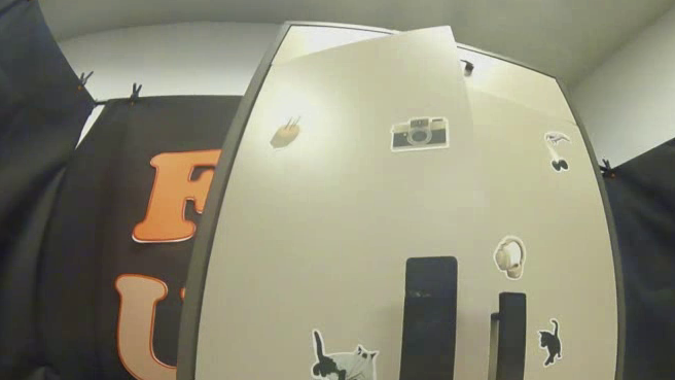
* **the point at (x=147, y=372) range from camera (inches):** 23.3
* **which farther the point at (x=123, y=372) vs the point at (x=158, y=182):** point at (x=158, y=182)
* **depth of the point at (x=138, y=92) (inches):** 40.2
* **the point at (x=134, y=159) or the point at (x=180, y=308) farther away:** point at (x=134, y=159)
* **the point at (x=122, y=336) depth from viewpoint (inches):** 24.4
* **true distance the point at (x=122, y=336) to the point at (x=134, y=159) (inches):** 22.4
